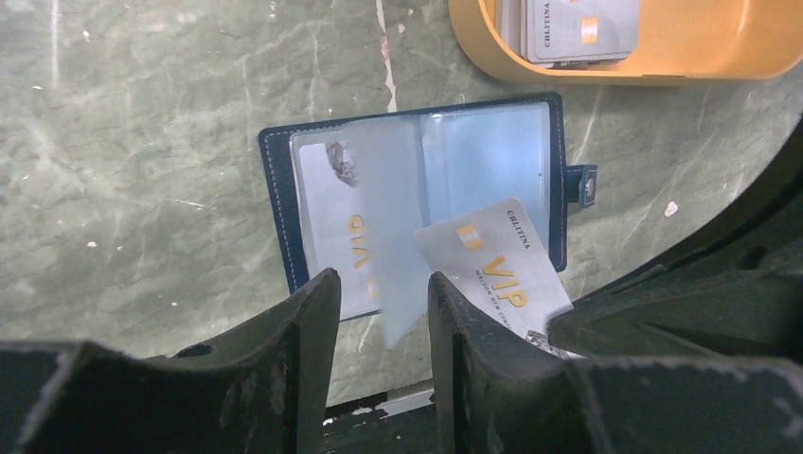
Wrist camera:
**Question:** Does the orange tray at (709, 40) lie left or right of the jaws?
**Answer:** right

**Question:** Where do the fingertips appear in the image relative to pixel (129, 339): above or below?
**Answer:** above

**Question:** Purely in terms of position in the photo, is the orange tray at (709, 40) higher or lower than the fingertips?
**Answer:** higher

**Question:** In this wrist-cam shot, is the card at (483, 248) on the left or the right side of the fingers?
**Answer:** right

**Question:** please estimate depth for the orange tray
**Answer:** 234 mm

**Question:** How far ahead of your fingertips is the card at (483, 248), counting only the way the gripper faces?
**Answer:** 23 mm

